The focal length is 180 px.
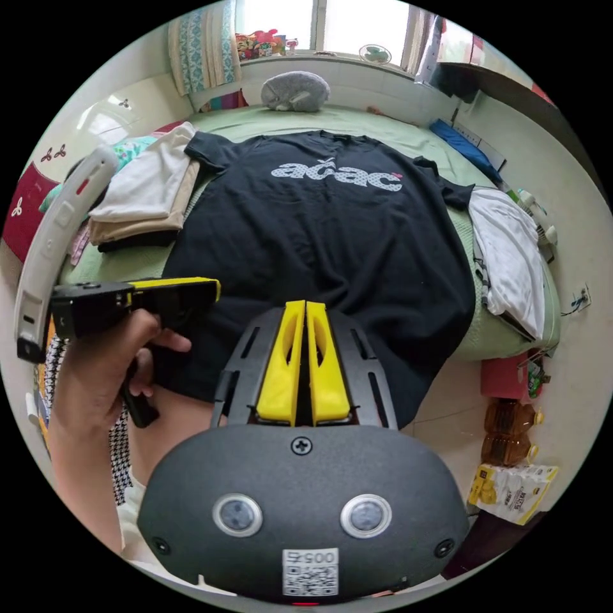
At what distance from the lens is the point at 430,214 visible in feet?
0.841

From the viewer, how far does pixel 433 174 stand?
28.8 centimetres

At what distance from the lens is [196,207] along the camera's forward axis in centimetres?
27.4

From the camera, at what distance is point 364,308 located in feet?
0.695

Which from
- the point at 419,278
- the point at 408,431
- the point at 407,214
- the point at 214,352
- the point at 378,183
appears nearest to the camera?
the point at 214,352

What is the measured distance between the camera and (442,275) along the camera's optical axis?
8.38 inches

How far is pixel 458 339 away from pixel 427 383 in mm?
85

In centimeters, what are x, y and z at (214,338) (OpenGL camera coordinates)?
(-11.3, -3.6, -19.7)

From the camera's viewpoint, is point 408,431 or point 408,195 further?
point 408,431

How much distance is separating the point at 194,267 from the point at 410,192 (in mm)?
416

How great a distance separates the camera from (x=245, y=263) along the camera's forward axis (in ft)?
0.751

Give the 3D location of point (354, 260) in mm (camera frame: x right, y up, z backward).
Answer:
(62, 65, -226)

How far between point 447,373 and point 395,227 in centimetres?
71.1

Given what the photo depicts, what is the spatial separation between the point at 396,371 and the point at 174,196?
0.451 meters

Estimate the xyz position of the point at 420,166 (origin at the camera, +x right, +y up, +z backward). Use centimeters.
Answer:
(28.9, 36.6, -31.1)

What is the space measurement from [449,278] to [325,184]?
0.268 m

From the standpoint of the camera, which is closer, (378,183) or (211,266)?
(211,266)

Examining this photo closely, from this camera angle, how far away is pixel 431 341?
0.212m

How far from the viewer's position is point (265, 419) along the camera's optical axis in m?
0.058

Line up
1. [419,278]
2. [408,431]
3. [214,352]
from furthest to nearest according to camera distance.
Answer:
[408,431], [419,278], [214,352]

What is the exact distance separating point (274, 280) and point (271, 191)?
0.629ft

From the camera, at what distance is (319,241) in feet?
0.771

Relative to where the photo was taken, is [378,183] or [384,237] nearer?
[384,237]
